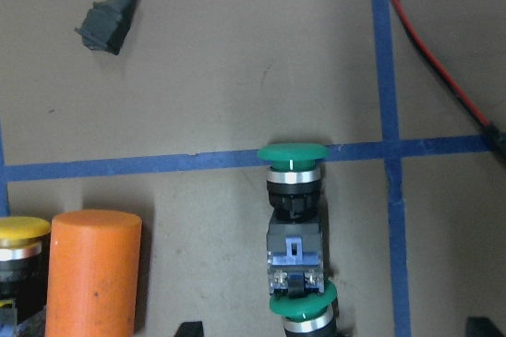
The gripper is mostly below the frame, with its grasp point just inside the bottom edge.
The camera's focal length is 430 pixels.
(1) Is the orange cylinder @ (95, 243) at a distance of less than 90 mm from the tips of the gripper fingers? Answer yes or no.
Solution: no
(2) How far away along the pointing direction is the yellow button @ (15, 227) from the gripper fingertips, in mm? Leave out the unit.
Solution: 82
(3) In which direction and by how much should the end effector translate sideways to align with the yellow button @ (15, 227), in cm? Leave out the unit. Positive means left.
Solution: 17.3
